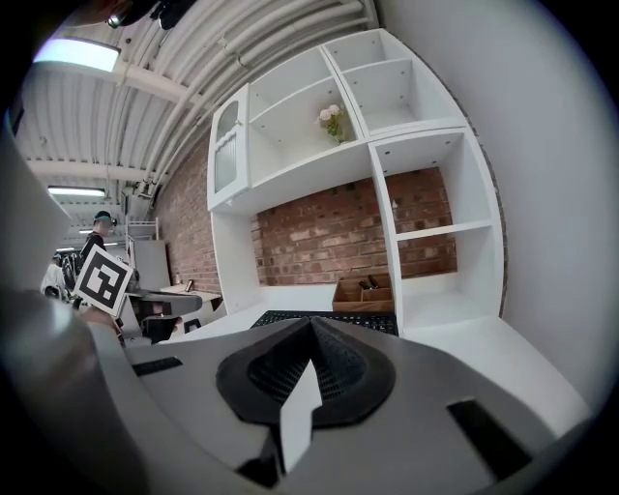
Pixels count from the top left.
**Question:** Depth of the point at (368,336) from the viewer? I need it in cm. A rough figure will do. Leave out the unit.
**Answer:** 7

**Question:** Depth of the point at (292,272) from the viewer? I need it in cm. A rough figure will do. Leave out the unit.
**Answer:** 81

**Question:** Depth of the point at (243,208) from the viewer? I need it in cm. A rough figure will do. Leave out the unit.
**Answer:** 68

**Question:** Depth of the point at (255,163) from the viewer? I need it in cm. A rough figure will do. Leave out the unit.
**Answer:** 52

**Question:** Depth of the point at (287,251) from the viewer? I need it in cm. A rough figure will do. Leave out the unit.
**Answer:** 81

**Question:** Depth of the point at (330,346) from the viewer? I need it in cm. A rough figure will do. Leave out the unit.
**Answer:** 8

